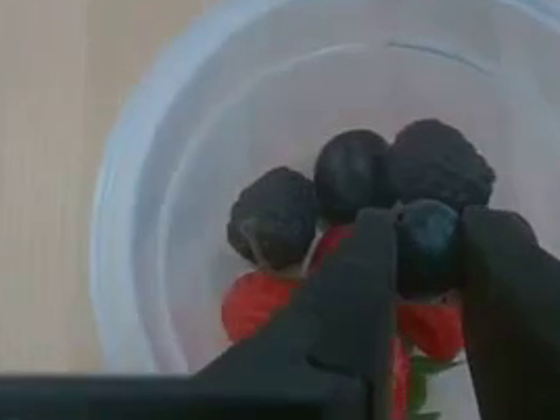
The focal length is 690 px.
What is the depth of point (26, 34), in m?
0.200
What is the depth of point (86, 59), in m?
0.200
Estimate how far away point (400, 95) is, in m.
0.160
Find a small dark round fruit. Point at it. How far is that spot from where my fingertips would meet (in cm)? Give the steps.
Where the fingertips would meet: at (419, 265), depth ≈ 10.9 cm
Small dark round fruit: at (352, 187), depth ≈ 15.1 cm
Ahead = object depth − fingertip depth = 15.1 − 10.9 = 4.2 cm
Right of the fingertips ≈ -1.1 cm
Down from the fingertips ≈ -1.0 cm
Straight-line distance = √(ahead² + right² + down²) = √(4.2² + (-1.1)² + (-1.0)²) = 4.5 cm
